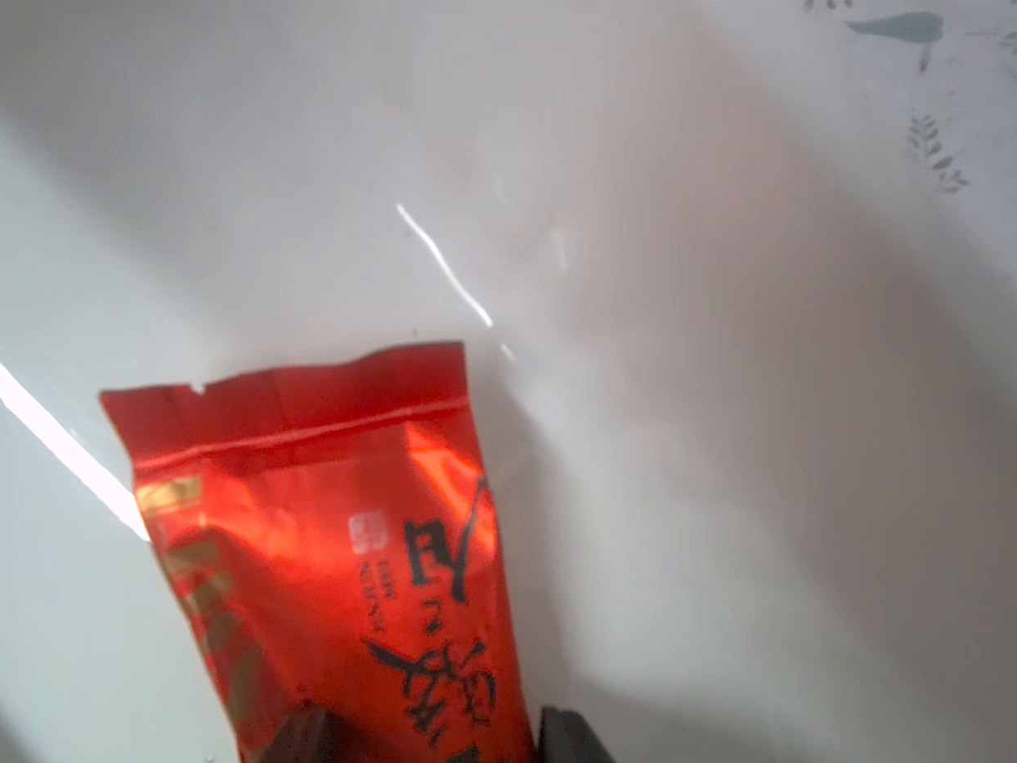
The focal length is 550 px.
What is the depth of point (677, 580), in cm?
14.0
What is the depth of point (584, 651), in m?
0.137
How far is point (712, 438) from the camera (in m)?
0.154
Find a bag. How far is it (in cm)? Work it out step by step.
Position in the image: (310, 484)
Edge pixels: (213, 680), (512, 632)
Apparent size = sqrt((512 - 213)**2 + (680 - 632)**2) = 303 px
Physical size ~ 4.8 cm
Depth = focal length * physical size / apparent size = 550 * 4.8 / 303 = 8.7 cm
